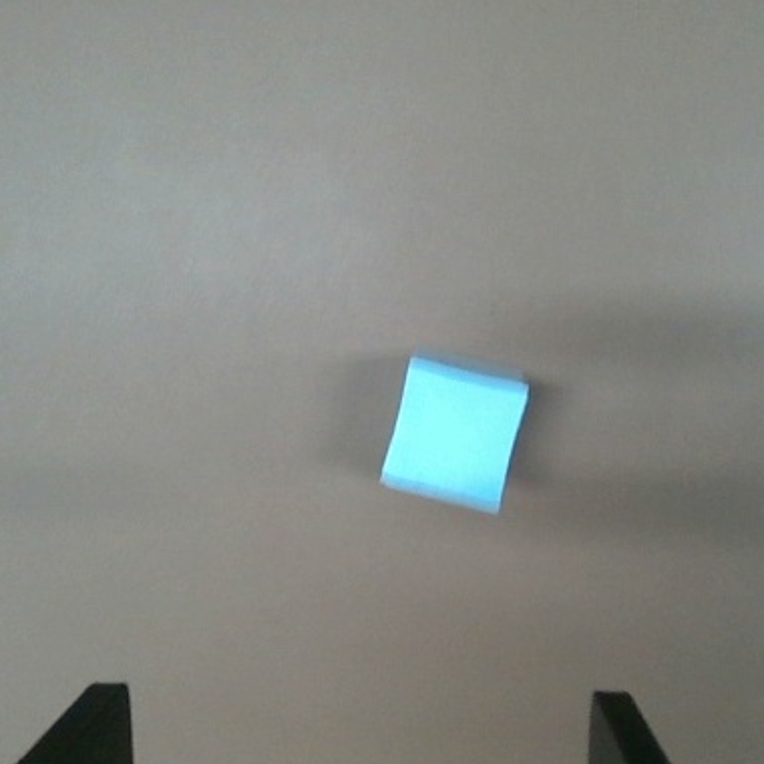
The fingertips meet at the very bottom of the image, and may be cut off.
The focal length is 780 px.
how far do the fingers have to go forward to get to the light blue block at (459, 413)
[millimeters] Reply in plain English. Along the gripper's pointing direction, the light blue block at (459, 413) lies ahead of the fingertips by 209 mm.
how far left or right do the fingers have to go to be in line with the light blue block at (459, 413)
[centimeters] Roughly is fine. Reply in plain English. To line the gripper up with the light blue block at (459, 413), it needs to move 3 cm to the right.
